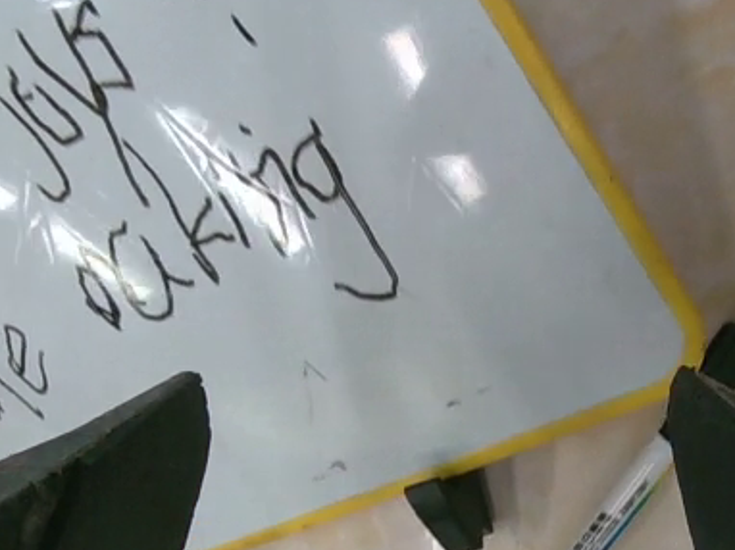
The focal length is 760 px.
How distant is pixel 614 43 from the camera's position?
24.9 centimetres

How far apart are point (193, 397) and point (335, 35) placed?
9.5 centimetres

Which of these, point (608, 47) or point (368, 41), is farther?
point (608, 47)

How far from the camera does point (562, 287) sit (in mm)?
200

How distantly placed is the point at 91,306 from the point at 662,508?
19.6 cm

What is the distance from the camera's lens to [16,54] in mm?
218

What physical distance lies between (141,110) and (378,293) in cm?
8.2

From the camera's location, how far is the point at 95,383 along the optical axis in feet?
0.91

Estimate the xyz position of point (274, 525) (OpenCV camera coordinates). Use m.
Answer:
(-0.035, 0.095, 0.288)

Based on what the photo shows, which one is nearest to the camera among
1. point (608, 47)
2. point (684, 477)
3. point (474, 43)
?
point (684, 477)

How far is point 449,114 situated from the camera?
187 millimetres

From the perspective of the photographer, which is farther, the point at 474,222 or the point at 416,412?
the point at 416,412

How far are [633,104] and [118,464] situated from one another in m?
0.20

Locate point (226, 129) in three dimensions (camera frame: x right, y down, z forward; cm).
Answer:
(-3.7, -3.9, 20.9)

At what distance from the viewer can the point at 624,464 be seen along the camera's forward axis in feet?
0.77

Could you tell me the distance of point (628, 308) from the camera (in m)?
0.20

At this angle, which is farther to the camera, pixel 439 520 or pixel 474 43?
pixel 439 520

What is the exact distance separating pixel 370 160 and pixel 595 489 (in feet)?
0.43

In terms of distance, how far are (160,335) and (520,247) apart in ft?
0.41

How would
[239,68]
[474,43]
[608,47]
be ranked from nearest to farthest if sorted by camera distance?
[474,43]
[239,68]
[608,47]

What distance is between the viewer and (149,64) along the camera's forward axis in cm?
20.6

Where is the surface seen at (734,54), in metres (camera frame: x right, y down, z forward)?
(0.115, -0.070, 0.225)

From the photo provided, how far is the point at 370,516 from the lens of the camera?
0.29m
